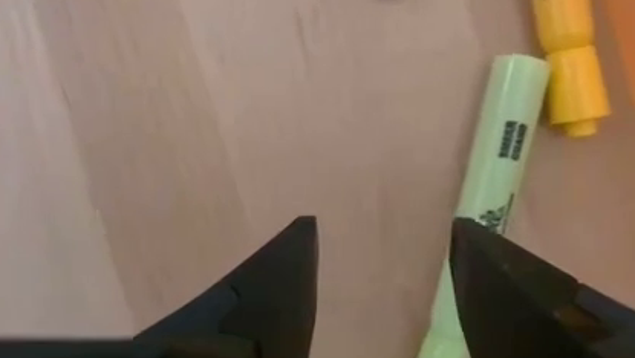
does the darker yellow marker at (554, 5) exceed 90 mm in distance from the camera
Yes.
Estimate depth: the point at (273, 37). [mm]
170
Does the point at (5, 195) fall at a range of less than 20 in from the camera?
Yes.
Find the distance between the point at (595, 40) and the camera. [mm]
167
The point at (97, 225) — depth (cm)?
17.4
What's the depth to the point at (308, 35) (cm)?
17.0
